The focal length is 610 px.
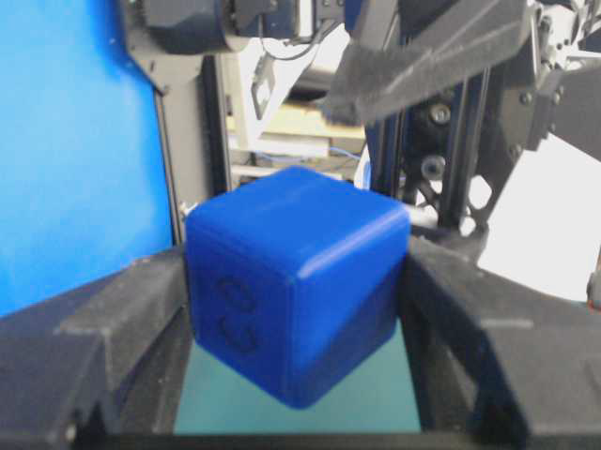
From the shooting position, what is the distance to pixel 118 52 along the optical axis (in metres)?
0.558

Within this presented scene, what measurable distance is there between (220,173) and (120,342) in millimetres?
739

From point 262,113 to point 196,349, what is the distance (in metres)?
0.545

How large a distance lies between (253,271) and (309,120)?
2.481 metres

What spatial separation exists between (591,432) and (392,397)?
592mm

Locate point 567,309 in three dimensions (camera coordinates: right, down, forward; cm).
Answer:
(4.3, 1.2, 9.7)

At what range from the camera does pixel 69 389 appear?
81 millimetres

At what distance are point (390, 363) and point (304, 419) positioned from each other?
5.04 inches

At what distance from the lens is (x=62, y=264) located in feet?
1.721

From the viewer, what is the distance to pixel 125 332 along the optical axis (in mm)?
104

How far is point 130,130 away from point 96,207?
3.43 inches

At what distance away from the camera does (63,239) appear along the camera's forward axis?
52.1cm

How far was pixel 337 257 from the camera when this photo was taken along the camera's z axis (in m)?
0.124

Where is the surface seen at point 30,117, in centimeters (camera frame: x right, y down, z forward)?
(-20.1, -8.8, 46.1)

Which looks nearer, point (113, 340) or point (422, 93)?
point (113, 340)

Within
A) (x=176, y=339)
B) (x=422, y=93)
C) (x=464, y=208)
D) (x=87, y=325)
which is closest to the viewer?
(x=87, y=325)

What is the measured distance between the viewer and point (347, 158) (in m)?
2.607

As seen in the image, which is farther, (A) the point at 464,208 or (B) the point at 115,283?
(A) the point at 464,208

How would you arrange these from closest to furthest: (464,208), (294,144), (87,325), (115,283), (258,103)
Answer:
1. (87,325)
2. (115,283)
3. (464,208)
4. (258,103)
5. (294,144)

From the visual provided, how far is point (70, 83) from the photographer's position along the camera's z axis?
50.1cm

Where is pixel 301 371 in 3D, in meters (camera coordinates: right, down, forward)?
(0.001, 0.030, 0.131)

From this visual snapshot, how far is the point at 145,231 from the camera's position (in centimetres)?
65.0
